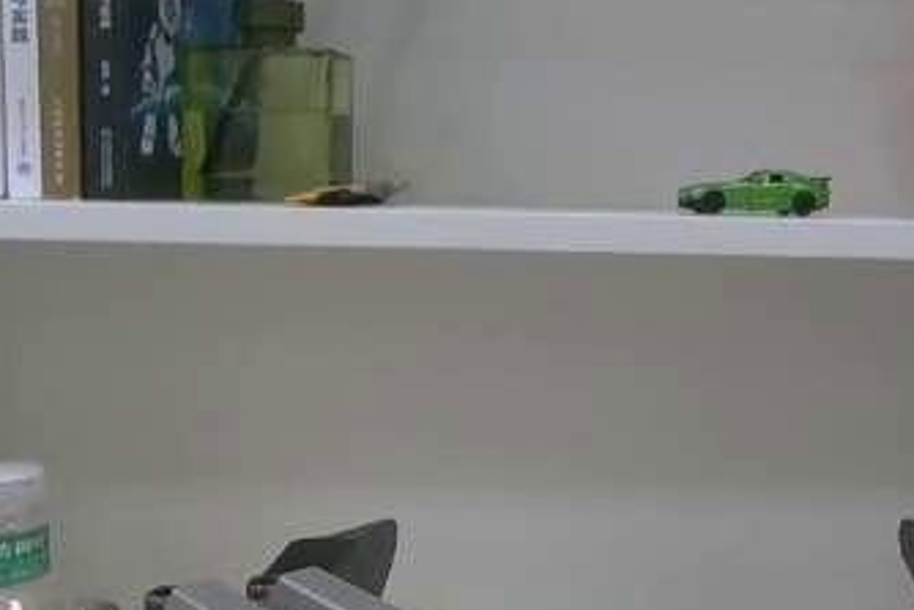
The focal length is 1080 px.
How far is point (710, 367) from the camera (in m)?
0.768
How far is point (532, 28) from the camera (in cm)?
74.2
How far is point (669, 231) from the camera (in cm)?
51.5
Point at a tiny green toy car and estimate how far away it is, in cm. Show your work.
Pixel: (770, 190)
Endpoints: (680, 192), (830, 192)
Span in the image = 830 - 680 = 150 px
Actual span: about 8.1 cm
Distance from the camera = focal length * actual span / span in the image = 1080 * 8.1 / 150 = 58.3 cm
